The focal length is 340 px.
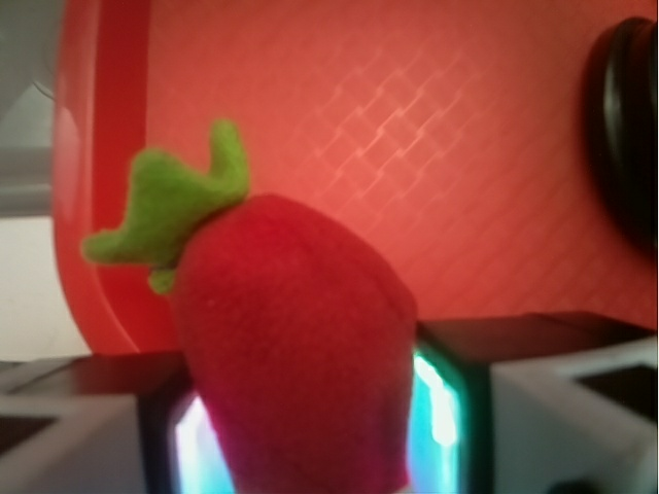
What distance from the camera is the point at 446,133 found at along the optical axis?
102mm

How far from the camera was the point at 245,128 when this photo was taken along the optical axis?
99mm

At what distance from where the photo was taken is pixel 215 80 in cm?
9.9

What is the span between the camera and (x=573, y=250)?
104mm

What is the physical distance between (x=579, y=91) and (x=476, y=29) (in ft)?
0.131

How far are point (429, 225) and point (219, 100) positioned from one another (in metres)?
0.073

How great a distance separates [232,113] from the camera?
0.099 meters

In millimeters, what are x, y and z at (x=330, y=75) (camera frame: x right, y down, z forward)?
(5, -53, 100)

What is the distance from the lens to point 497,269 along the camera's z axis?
10.3 cm

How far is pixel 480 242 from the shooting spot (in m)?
0.103

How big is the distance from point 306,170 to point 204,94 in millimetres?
38

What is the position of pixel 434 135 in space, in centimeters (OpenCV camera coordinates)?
(3.7, -3.5, 10.2)

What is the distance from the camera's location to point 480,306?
0.340 ft

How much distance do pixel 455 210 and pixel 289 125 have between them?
5.6 centimetres

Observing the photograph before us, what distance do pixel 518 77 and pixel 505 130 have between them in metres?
0.018

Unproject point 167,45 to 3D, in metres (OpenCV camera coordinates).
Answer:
(-0.044, -0.062, 0.098)

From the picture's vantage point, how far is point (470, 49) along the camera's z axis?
0.101m

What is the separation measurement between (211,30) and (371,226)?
76 mm
